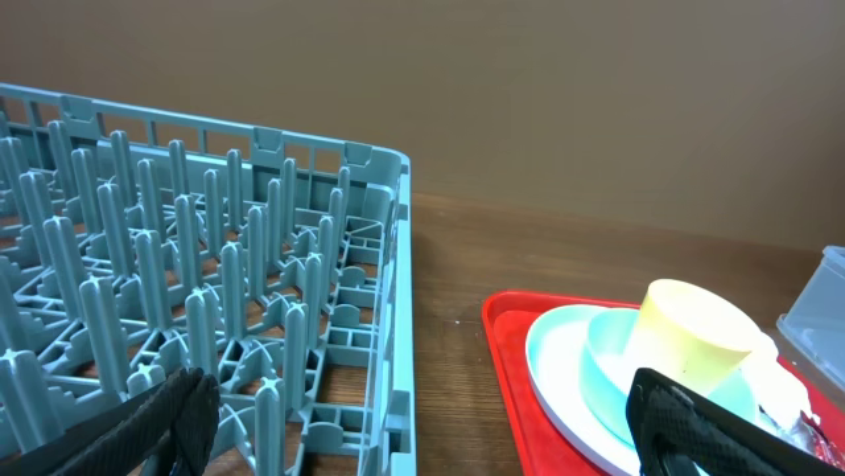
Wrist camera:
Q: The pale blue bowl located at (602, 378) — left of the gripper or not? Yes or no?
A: No.
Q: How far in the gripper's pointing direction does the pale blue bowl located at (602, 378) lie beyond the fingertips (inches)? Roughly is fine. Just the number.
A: 6
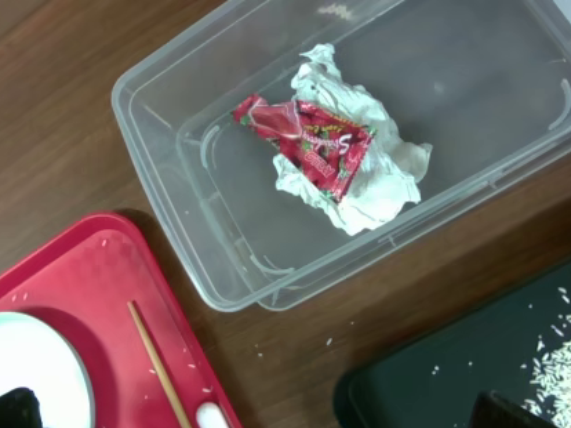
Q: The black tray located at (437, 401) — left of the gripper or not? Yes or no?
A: No.
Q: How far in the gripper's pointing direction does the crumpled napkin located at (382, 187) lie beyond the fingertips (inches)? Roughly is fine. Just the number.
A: 9
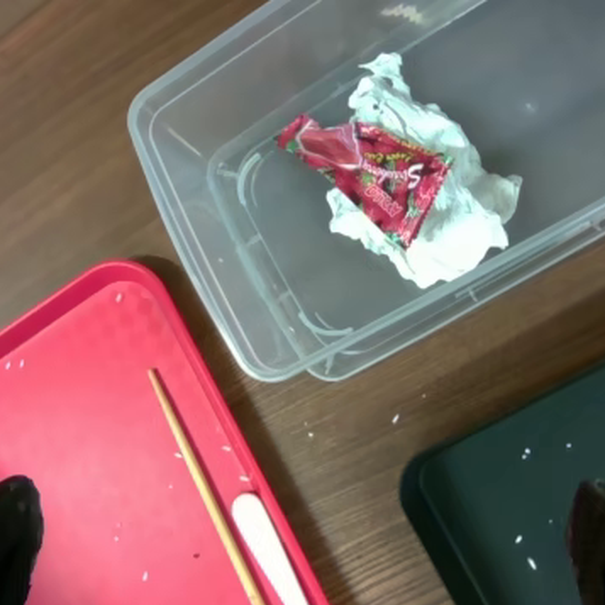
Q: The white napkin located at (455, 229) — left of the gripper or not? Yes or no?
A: No.
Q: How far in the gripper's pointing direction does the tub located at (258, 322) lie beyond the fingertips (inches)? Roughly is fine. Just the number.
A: 8
